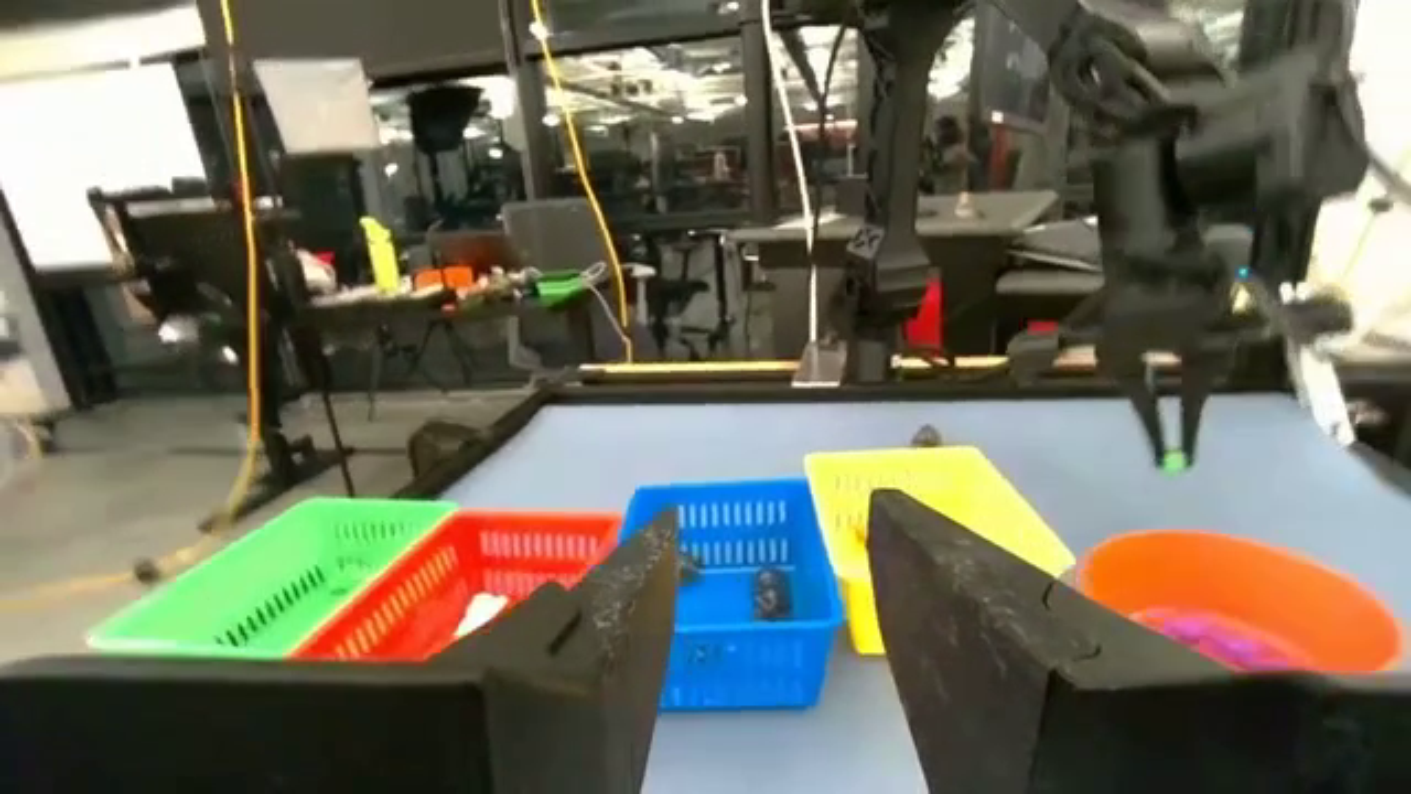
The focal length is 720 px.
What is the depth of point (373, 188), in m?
3.389
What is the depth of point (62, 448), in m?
3.368
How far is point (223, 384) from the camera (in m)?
3.675
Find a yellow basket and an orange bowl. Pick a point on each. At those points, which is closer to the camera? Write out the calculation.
Yellow basket: pixel (949, 477), depth ≈ 47.7 cm
Orange bowl: pixel (1182, 572), depth ≈ 37.6 cm
Comparison: 37.6 < 47.7
Closer to the camera: orange bowl
